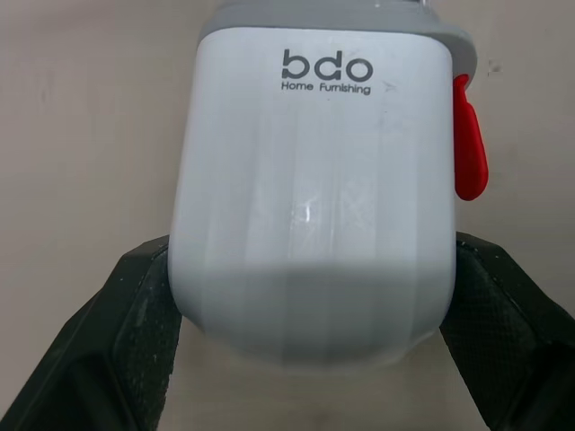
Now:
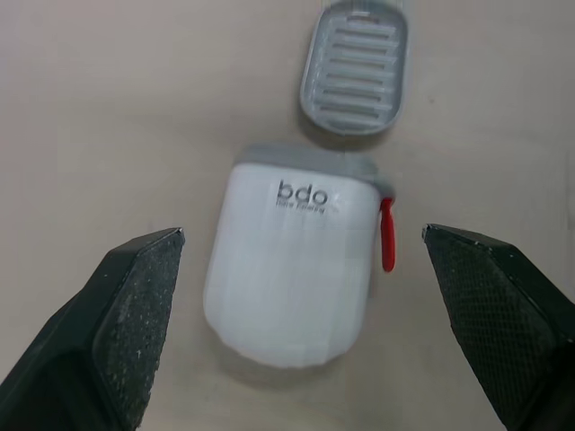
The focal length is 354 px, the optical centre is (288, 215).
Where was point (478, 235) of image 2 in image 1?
on the gripper
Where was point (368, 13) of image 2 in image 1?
out of view
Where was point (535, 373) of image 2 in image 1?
on the gripper
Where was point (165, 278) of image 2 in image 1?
on the gripper
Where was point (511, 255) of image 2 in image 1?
on the gripper
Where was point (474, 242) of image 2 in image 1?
on the gripper
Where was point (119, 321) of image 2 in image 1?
on the gripper
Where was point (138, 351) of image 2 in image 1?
on the gripper
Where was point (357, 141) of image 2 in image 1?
hidden
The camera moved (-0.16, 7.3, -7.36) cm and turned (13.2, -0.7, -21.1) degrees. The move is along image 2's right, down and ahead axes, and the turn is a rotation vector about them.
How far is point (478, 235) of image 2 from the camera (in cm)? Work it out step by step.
Same point in image 1: it moves with the camera, so can't triangulate
Depth ≈ 8.4 cm
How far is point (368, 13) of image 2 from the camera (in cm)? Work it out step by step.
Same point in image 1: out of view, so can't triangulate
Depth ≈ 21.8 cm
